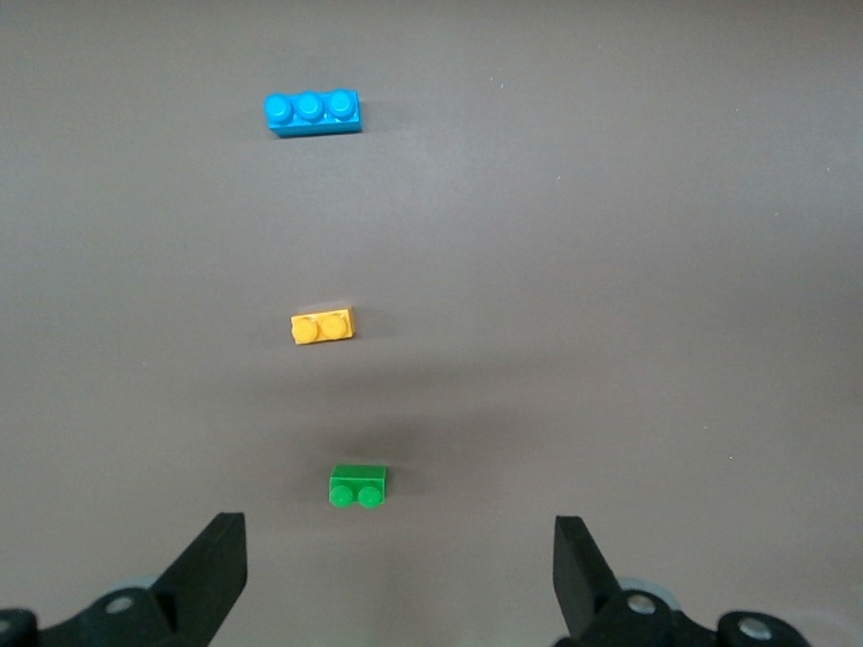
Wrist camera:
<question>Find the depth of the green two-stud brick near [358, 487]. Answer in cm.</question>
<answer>roughly 59.9 centimeters</answer>
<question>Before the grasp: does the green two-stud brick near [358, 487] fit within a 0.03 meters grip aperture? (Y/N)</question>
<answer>N</answer>
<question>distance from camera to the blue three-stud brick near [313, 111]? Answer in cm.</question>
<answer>roughly 52.2 centimeters</answer>
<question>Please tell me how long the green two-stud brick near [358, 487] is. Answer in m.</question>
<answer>roughly 0.064 meters</answer>
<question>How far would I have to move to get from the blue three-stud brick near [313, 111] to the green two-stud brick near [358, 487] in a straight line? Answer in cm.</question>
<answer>roughly 40.9 centimeters</answer>
